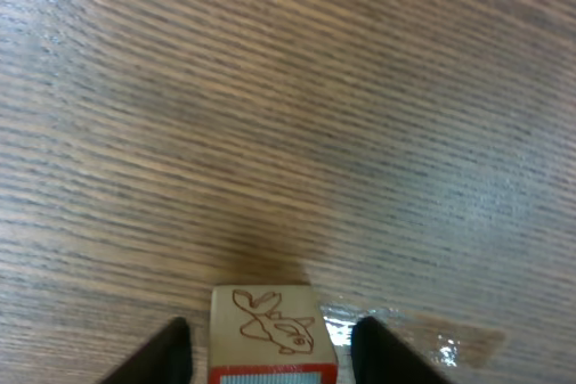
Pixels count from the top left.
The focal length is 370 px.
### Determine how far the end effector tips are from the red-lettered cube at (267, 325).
0.4 centimetres

